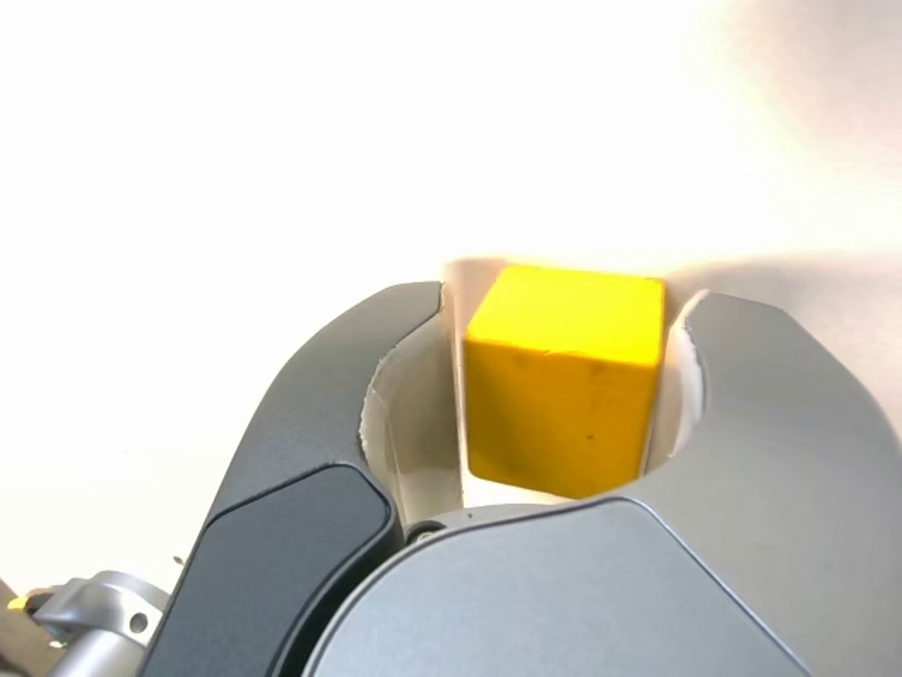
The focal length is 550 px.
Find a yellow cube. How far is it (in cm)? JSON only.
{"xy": [565, 378], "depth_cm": 11.1}
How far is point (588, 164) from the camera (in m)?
0.13
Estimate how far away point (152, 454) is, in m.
0.26
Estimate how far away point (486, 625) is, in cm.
5.2
